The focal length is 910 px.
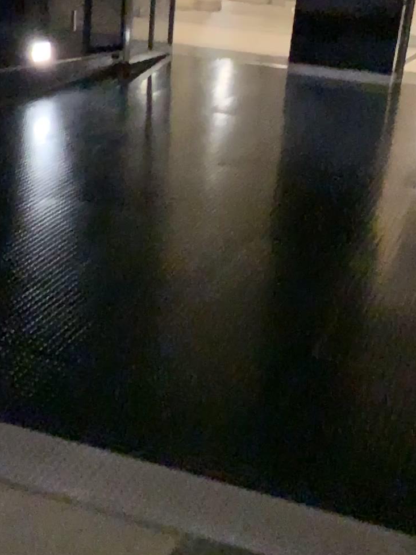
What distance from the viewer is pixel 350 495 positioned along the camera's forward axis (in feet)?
8.78

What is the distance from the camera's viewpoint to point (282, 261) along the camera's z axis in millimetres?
4296

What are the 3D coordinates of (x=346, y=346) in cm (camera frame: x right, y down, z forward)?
(55, 27, 360)

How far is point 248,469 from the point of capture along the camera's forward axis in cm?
276

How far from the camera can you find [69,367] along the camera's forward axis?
3266 millimetres

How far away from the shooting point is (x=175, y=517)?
99.4 inches

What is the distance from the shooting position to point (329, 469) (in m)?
2.79

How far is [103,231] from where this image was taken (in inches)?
175

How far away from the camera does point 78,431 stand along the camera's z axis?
9.50ft

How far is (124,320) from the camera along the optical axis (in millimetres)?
3619
